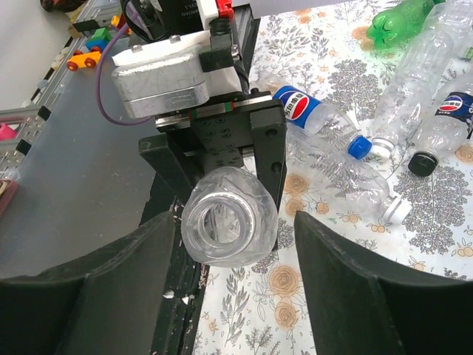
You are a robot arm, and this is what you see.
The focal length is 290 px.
Input: To slide the blue-labelled bottle located at <319, 118> away from the centre of the photo, which side of it should you push on, left or right?
[A] left
[B] right
Output: A
Input: If the white cap located at <400, 208> were nudged slightly to the right from the camera's view, would the white cap located at <400, 208> and the blue-labelled bottle located at <319, 118> end up closer together or further apart?
[A] further apart
[B] closer together
Output: A
Input: If the picture were flipped upside down, would the white cap located at <400, 208> be below the blue cap located at <360, 147>?
[A] yes
[B] no
Output: B
Input: Assuming grippers parked at each side edge of the image and the closer one picks things up, will the right gripper pick up the blue cap located at <360, 147>?
[A] yes
[B] no
Output: A
Input: Which way should the camera pan to push the blue cap located at <360, 147> further from the centre of the view, right or left?
[A] right
[B] left
Output: B
Input: Reading the picture as a north-up map, is the blue-labelled bottle located at <319, 118> further south than the white cap located at <400, 208>?
[A] yes
[B] no
Output: B
